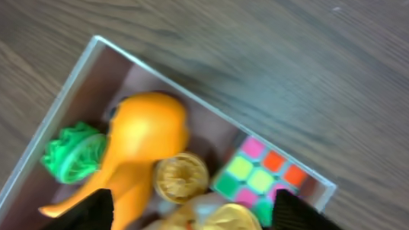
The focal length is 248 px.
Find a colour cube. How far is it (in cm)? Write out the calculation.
Location: (260, 176)
Endpoints: (241, 203), (279, 152)
Apparent size = sqrt((279 - 241)^2 + (203 - 152)^2) = 64 px
True size: about 5.0 cm
Distance = focal length * true size / apparent size = 248 * 5.0 / 64 = 19.4 cm
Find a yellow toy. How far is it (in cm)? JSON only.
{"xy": [226, 226], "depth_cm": 19.0}
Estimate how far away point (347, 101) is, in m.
0.241
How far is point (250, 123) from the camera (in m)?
0.252
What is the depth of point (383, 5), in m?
0.235
